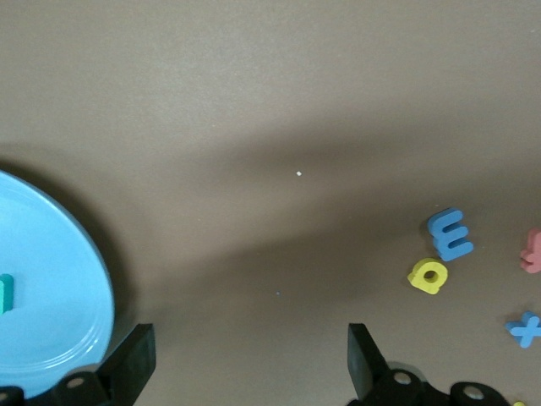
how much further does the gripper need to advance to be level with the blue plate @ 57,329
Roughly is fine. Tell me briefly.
The remaining forward travel before the fingers are even with the blue plate @ 57,329 is 0.08m.
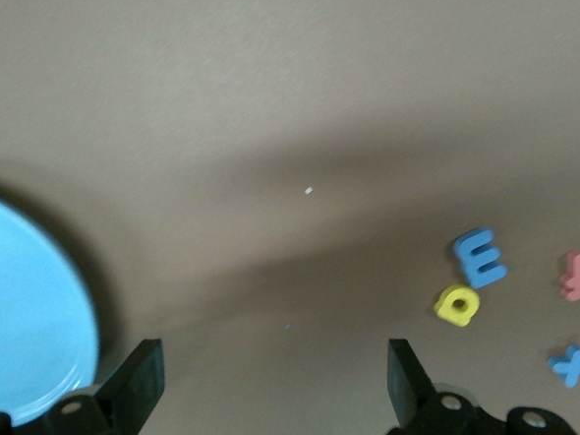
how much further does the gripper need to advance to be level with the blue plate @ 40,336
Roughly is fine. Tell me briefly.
The remaining forward travel before the fingers are even with the blue plate @ 40,336 is 0.08m.
